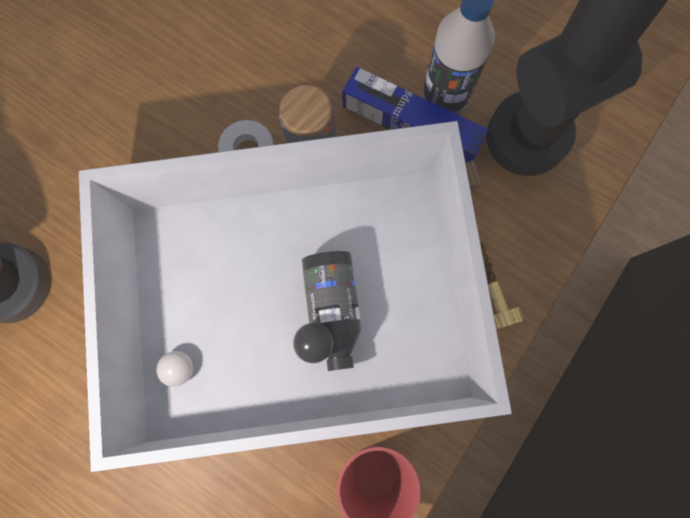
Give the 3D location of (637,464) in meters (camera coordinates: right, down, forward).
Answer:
(0.494, 0.347, 0.937)

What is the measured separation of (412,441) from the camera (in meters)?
0.638

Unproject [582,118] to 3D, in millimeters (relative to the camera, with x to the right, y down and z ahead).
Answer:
(304, -180, 712)

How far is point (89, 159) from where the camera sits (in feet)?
2.331

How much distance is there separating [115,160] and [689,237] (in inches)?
49.00

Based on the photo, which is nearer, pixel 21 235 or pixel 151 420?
pixel 151 420

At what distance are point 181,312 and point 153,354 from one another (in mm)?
58

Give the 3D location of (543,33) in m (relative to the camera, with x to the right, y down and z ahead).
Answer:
(0.263, -0.299, 0.736)

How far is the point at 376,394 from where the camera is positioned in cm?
64.6

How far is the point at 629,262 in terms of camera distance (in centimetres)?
157.4

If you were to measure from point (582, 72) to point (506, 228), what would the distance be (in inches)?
8.86

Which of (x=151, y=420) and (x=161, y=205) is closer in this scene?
(x=151, y=420)

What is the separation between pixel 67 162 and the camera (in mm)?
710

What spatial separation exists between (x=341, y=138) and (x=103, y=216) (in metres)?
0.271

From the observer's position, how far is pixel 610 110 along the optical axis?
713mm

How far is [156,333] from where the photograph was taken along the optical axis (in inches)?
26.11

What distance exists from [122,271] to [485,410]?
42.1 cm

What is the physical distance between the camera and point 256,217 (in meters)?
0.689

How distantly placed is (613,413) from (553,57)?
865mm

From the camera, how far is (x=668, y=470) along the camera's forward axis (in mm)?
853
